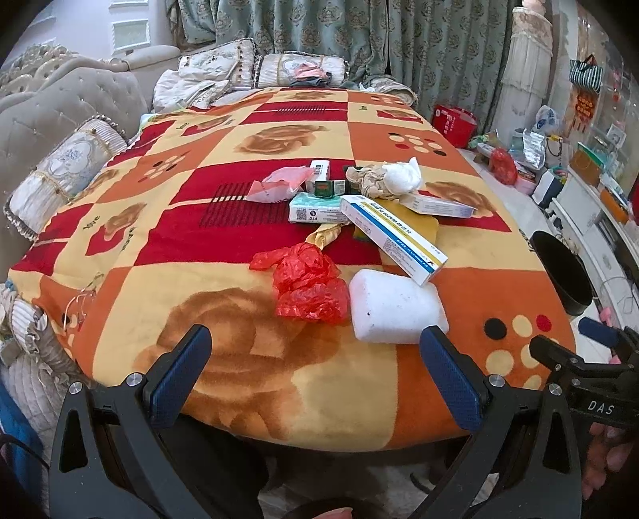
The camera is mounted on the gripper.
- Which of these is closer to the viewer: pixel (519,288) or pixel (197,104)?
= pixel (519,288)
- How far away from the viewer does pixel (360,288) sit? Use inches. Digits only.
= 7.7
- From where this photo was taken, how far away is pixel (237,230)? Use inches. Digits only.
= 12.0
